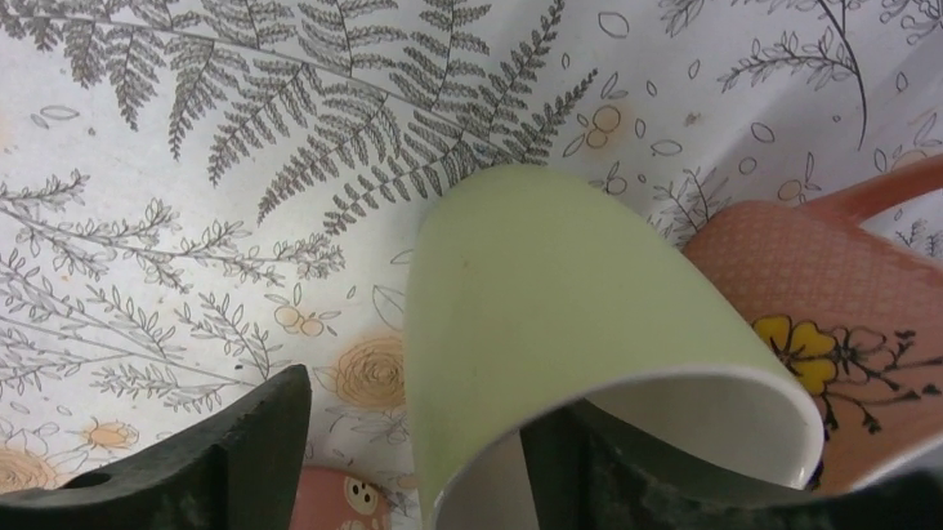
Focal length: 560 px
- Can you see a light green mug? True or false?
= true
- Tell me how much farther the gripper must advance to line up with the salmon floral mug. (in metres) Leave out the unit.
= 0.016
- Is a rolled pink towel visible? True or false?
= false
